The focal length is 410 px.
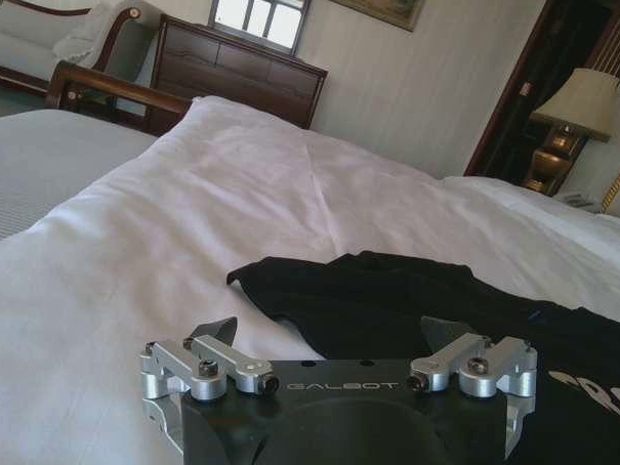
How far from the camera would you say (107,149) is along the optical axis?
43.68 inches

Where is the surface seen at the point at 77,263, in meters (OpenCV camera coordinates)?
(-0.169, 0.023, 0.293)

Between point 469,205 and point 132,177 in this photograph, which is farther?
point 469,205

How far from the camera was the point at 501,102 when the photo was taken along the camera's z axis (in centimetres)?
339.5

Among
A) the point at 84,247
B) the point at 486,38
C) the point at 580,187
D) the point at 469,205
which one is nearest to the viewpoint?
the point at 84,247

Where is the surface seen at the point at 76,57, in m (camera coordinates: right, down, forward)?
(-1.453, -1.088, 2.495)

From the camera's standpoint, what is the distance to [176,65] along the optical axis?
2702 millimetres

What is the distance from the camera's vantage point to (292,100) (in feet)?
9.417

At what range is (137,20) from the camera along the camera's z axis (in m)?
2.380

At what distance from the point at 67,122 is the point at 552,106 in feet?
7.777

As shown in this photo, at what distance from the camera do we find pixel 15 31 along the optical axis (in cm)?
279.1

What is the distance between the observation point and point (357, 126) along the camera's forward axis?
344.8 cm

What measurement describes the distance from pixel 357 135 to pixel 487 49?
1.259m

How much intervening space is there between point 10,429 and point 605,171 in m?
2.792

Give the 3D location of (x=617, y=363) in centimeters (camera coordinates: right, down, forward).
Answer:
(33.7, 14.3, 44.2)

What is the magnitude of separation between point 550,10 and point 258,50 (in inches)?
90.34

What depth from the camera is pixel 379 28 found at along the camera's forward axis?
3174 millimetres

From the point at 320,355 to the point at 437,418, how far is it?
178 millimetres

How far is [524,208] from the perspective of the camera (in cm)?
133.5

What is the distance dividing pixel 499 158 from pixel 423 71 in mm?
1000

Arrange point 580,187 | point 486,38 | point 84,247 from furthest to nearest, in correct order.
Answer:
point 486,38
point 580,187
point 84,247

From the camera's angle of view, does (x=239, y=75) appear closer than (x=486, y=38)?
Yes

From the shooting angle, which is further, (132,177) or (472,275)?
(472,275)
